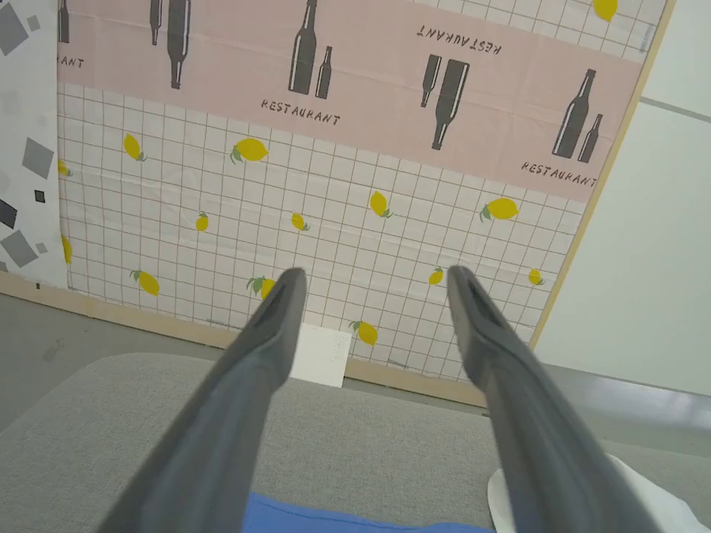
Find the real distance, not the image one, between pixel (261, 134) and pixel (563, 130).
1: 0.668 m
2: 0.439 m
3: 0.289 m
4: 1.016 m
1
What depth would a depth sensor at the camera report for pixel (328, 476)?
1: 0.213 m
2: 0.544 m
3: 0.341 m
3
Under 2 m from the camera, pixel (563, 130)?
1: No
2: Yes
2
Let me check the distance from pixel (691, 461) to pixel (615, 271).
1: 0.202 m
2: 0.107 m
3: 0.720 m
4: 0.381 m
3
